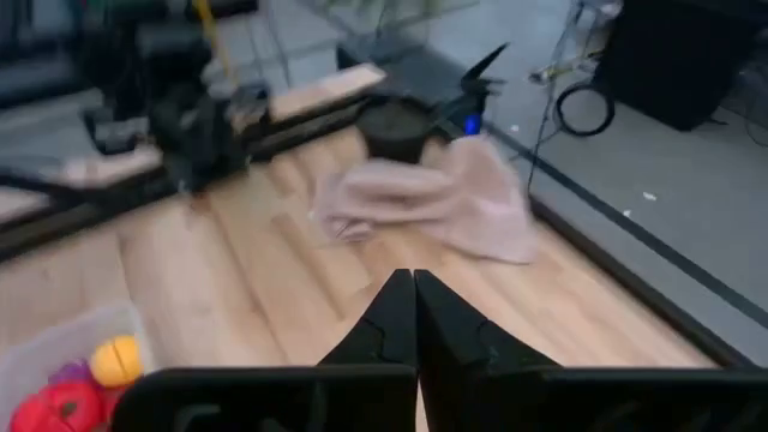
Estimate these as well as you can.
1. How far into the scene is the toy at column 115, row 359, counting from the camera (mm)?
about 362 mm
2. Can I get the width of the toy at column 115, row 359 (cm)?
about 4.4 cm
